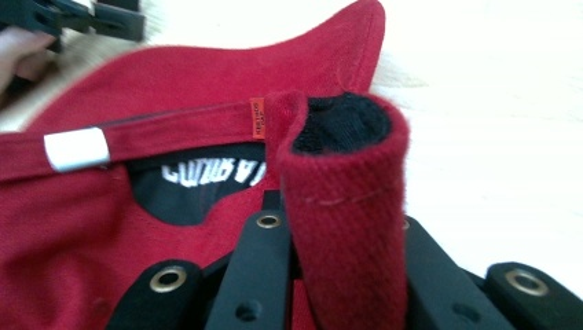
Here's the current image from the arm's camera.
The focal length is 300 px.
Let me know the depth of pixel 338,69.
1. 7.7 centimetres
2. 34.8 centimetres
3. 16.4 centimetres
3
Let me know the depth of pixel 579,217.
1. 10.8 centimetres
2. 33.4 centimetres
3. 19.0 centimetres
1
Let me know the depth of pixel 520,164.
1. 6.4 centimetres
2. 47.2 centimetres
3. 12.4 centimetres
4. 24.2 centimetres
3
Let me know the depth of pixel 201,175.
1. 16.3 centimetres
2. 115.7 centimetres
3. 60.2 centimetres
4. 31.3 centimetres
1
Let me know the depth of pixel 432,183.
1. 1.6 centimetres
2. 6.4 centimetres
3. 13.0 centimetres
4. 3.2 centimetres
3
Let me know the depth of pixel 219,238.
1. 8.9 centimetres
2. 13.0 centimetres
2
